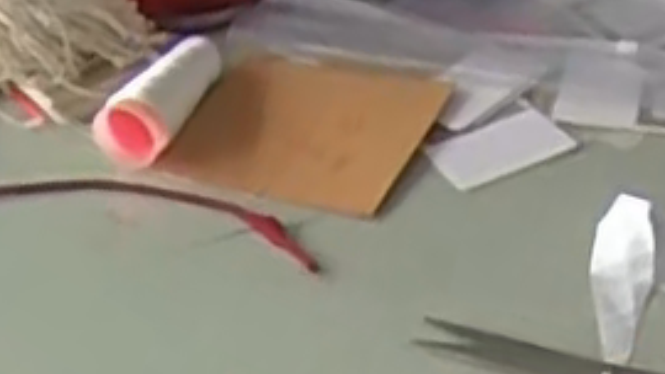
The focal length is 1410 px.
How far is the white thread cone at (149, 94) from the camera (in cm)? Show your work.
Edge pixels: (209, 37), (108, 156)
Actual span ≈ 9.7 cm
Span in the image = sqrt((209 - 108)^2 + (156 - 37)^2) = 156 px
Distance = focal length * actual span / span in the image = 1410 * 9.7 / 156 = 87.7 cm
